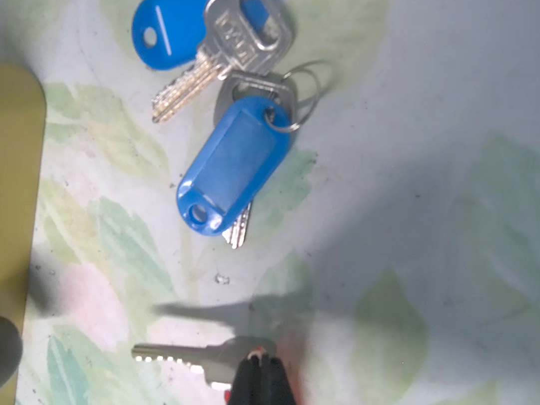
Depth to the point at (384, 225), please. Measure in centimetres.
10.0 centimetres
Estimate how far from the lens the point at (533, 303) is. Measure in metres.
0.095 metres
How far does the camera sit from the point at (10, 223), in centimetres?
13.0 centimetres
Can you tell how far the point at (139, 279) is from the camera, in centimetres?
13.3 centimetres
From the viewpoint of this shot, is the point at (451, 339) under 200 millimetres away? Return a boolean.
True
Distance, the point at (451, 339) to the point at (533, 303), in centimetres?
2.3 centimetres
